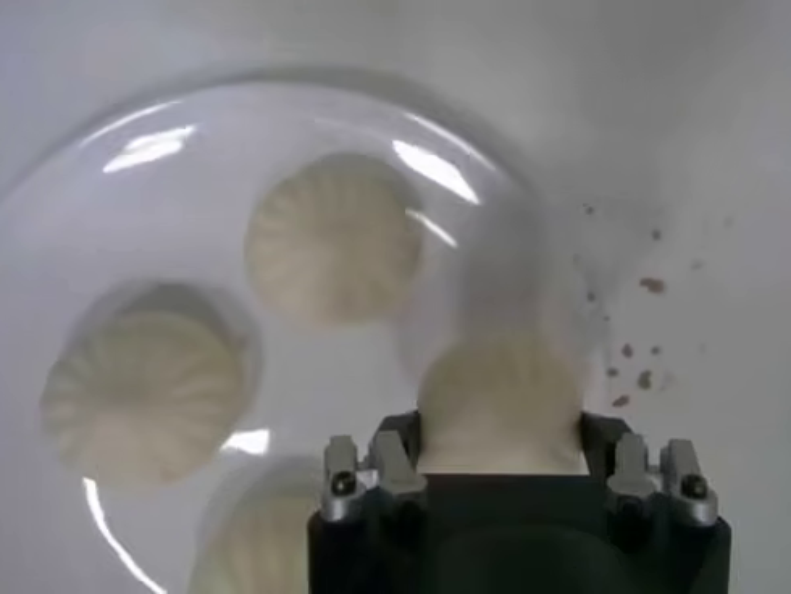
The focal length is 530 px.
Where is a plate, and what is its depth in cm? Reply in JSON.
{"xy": [120, 221], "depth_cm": 26.1}
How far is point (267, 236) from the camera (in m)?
0.28
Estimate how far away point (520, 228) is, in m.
0.31
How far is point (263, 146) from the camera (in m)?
0.27
